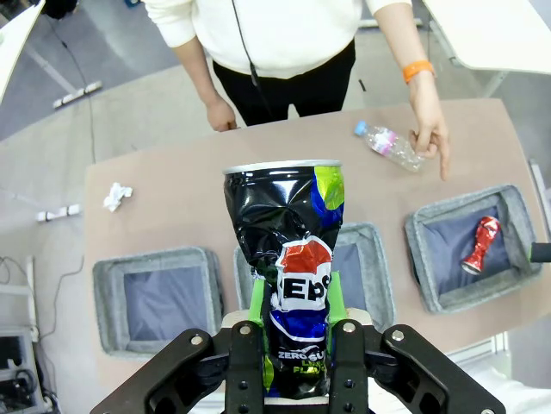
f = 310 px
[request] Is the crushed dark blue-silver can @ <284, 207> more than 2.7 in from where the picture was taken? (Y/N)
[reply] Y
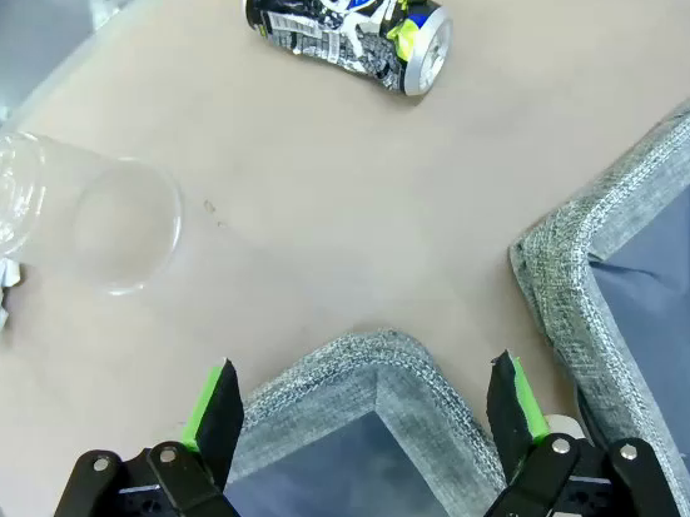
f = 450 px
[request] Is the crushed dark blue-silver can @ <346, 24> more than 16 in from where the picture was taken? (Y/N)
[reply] N
